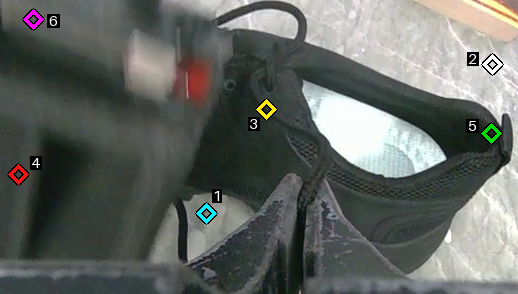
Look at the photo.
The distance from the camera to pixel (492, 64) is 0.37 m.
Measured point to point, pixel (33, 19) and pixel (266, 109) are 0.11 m apart.
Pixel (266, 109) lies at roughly 0.20 m from the camera.
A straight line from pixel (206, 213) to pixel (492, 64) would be 0.26 m long.
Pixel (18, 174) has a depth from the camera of 0.10 m.
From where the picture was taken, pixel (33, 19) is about 0.10 m away.
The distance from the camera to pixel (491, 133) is 0.19 m.
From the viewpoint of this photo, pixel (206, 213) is 0.27 m away.
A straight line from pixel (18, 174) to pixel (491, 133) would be 0.17 m long.
